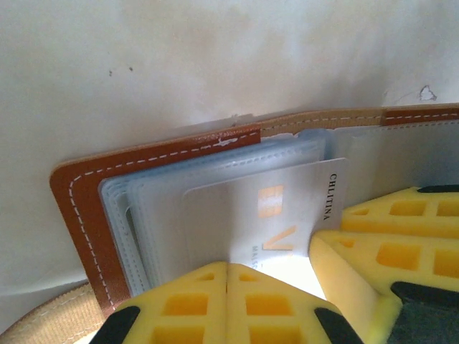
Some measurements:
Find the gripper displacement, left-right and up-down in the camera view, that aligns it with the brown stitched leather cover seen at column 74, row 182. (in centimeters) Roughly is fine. 4cm left, 4cm up
